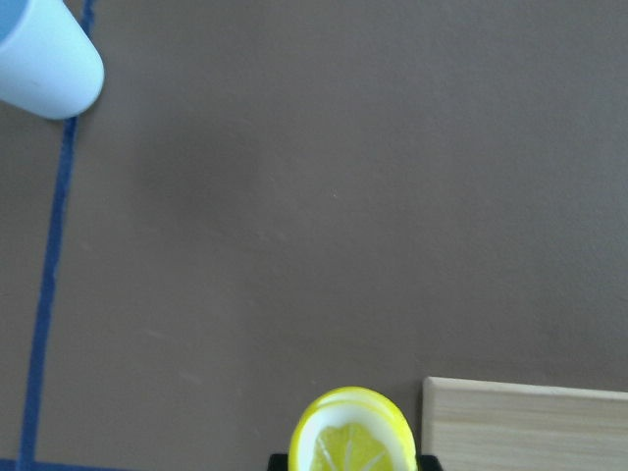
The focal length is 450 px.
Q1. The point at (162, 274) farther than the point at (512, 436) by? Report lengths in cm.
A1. 4.4

